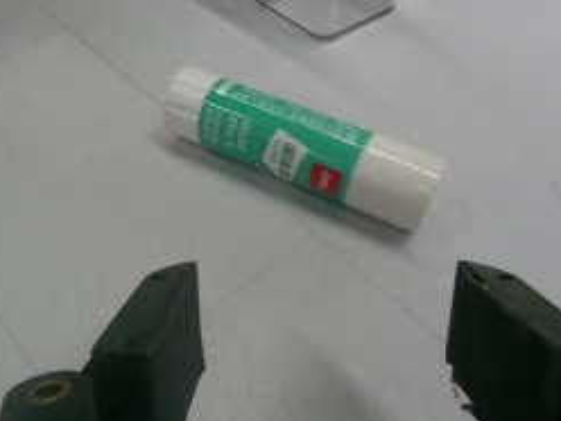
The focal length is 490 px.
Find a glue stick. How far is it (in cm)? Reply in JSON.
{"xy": [354, 164], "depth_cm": 15.5}
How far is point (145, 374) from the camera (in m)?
0.07
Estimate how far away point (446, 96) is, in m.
0.21
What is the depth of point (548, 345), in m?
0.07
